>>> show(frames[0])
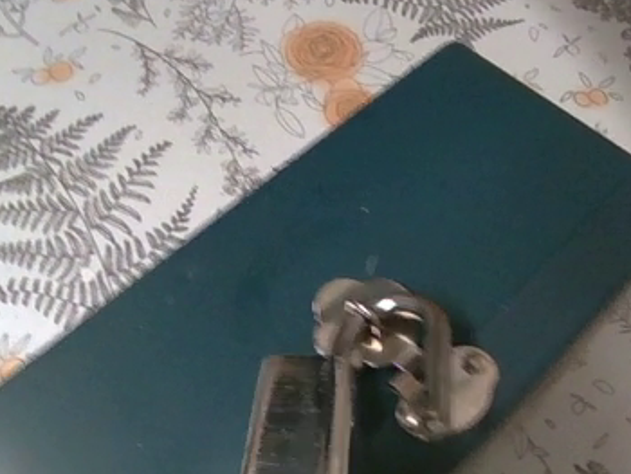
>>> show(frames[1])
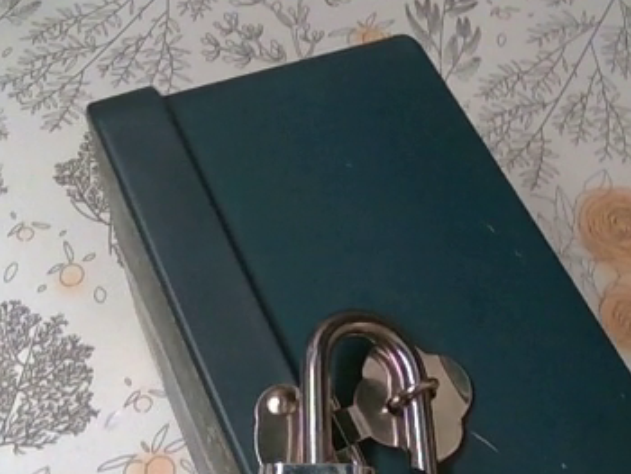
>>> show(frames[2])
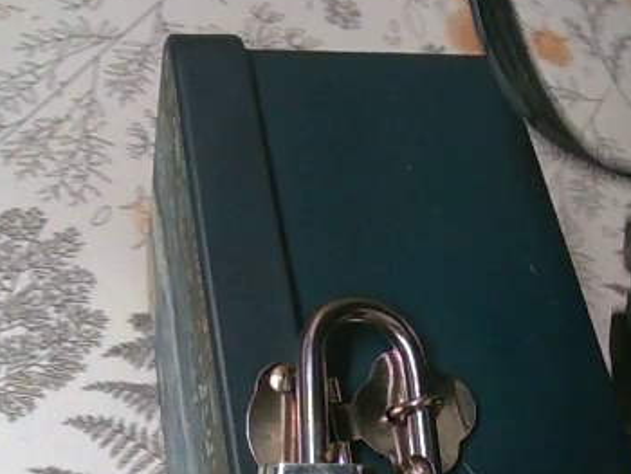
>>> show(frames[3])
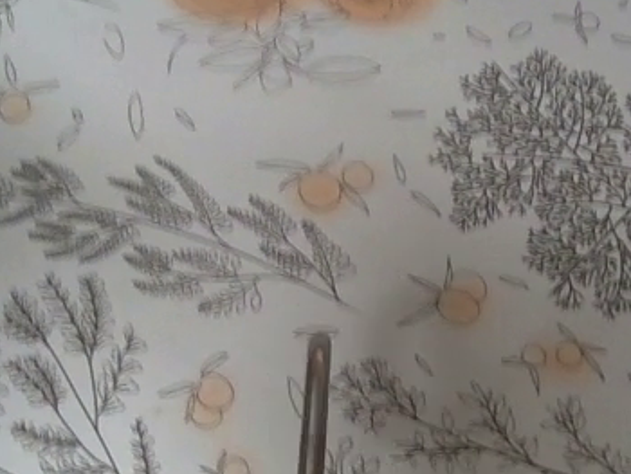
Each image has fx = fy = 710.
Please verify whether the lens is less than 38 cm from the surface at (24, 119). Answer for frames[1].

Yep

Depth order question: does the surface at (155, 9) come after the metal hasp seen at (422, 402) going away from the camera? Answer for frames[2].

Yep

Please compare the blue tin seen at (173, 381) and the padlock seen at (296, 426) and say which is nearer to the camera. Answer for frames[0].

The padlock

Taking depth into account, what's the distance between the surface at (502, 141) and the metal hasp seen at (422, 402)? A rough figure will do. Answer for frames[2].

About 6 cm

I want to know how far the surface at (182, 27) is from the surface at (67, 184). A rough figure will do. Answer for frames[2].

About 9 cm

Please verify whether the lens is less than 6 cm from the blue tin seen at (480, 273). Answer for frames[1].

Nope

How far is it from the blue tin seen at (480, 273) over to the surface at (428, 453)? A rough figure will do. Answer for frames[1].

About 4 cm

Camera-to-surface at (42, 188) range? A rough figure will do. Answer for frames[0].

About 31 cm

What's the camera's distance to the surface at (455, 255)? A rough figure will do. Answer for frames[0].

About 15 cm

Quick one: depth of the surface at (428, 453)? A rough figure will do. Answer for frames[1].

About 11 cm

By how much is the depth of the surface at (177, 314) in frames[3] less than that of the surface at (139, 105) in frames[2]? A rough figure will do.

10 cm

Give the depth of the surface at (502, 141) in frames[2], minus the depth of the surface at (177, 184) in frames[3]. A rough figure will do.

-4 cm

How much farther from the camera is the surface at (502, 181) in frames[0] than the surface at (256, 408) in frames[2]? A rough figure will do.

5 cm

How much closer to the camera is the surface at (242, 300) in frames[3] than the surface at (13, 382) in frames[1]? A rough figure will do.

6 cm

